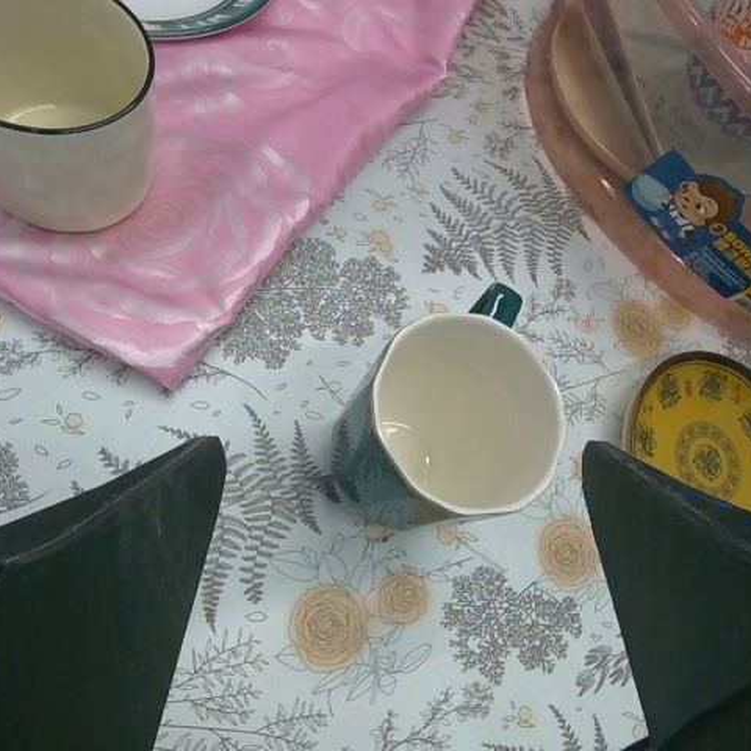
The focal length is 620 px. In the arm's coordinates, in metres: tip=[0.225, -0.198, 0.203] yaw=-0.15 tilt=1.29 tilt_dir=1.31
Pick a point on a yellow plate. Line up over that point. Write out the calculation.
Yellow plate: pixel (706, 421)
Going straight down, the gripper lands at: (269, 546)
Error right in the image ≈ 0.283 m
Error up in the image ≈ 0.094 m
Image right, in the arm's axes = (cos(yaw), sin(yaw)) = (cos(-0.15), sin(-0.15)) = (0.989, -0.149)
Image up, in the arm's axes = (-sin(yaw), cos(yaw)) = (0.149, 0.989)
Move = error right × image right + error up × image up = 0.283 × (0.989, -0.149) + 0.094 × (0.149, 0.989) = (0.294, 0.051) m
New position = tip + move = (0.225, -0.198) + (0.294, 0.051) = (0.519, -0.147) m
Length of the move = √(0.294² + 0.051²) = 0.298 m
Lined up to begin with (within 0.02 m)? 0.298 ≥ 0.02, so no
